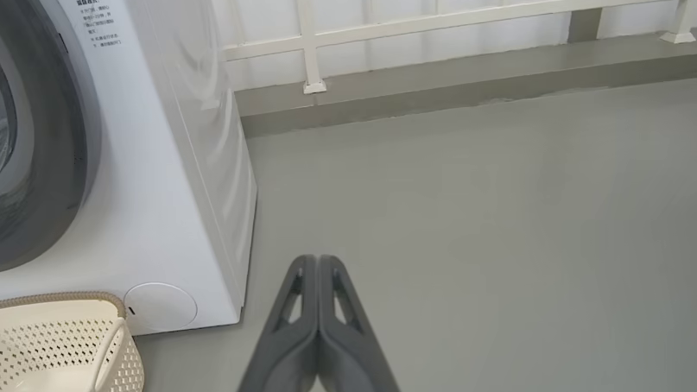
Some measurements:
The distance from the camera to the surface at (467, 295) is 66 cm.
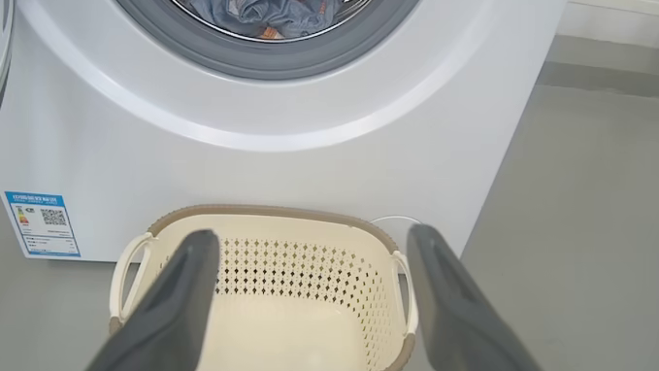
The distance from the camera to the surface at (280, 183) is 53 cm.
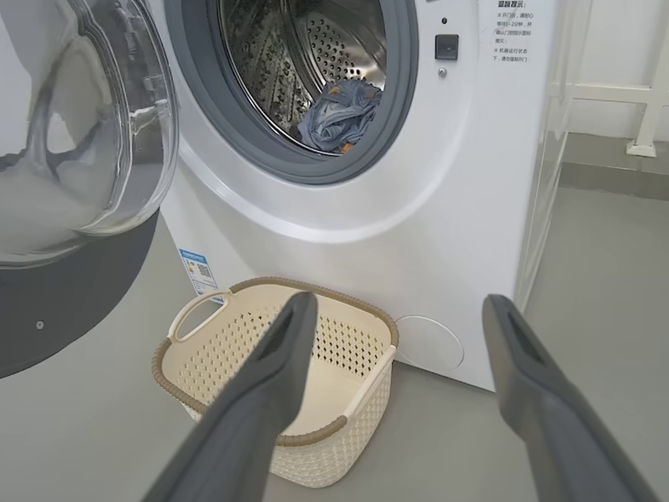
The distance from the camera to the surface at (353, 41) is 71 cm.
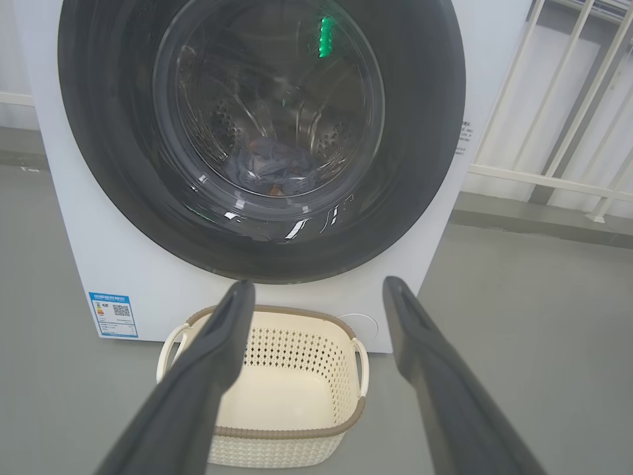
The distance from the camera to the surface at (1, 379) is 51 cm.
